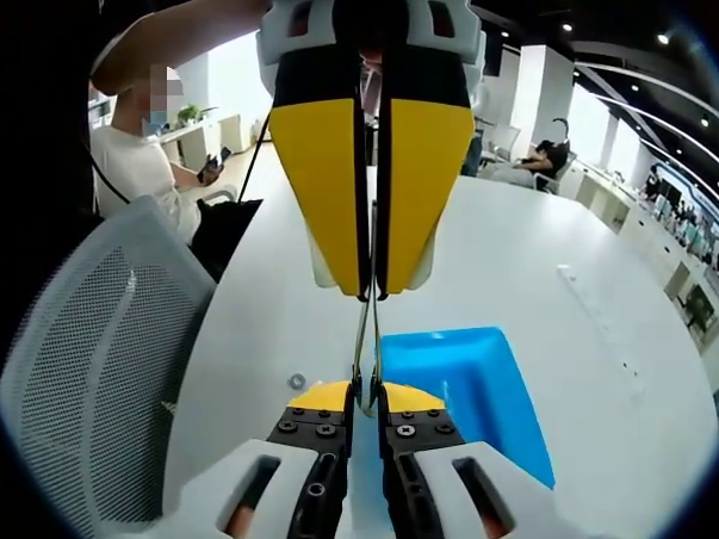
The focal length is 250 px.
Could you work out the distance between the spot at pixel (231, 317) and the container seen at (472, 383)? Give it in mm. No need to be exact. 272
Estimate the distance from the camera to the container seen at (472, 383). Give it in mm. No need to be exact. 214
Calculate the distance from the spot at pixel (156, 215) to the spot at pixel (583, 296). Give it in mm. No need to be exact. 656
depth of the spot at pixel (513, 130)
Give it in mm. No need to be exact. 2532
Let me know the depth of the spot at pixel (583, 296). Give it in mm. No need to be exact. 316
From the camera, how far is the spot at pixel (156, 215)? Give it in mm. No need to be exact. 222
how far apart the spot at pixel (513, 130) and the spot at pixel (245, 160)
Give it in mm. No need to be exact. 3733
